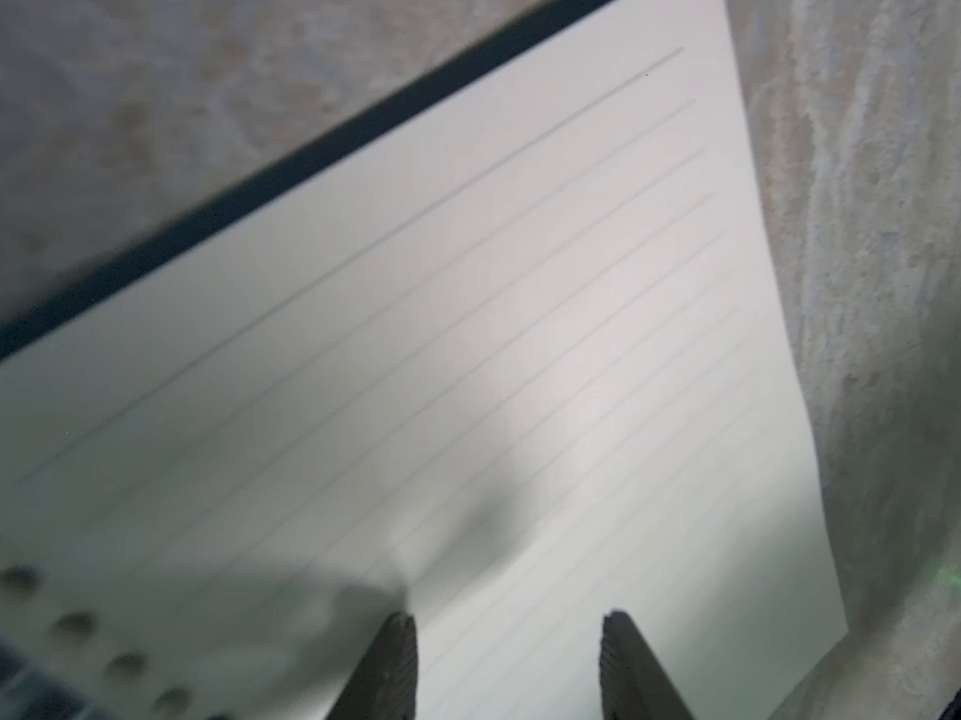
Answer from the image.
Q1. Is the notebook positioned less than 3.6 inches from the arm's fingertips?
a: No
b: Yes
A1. b

